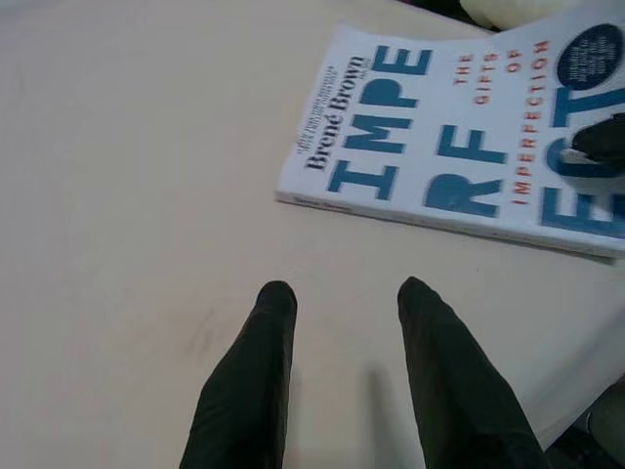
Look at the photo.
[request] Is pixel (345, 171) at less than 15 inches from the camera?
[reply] Yes.
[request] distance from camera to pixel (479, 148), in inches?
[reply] 9.0 inches, roughly.
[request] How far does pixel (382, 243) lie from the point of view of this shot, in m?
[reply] Close to 0.219 meters.
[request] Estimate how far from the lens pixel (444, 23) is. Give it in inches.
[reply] Close to 13.5 inches.
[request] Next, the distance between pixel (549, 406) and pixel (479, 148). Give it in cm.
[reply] 13.7 centimeters or so.
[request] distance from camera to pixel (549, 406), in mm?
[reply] 175 millimeters.
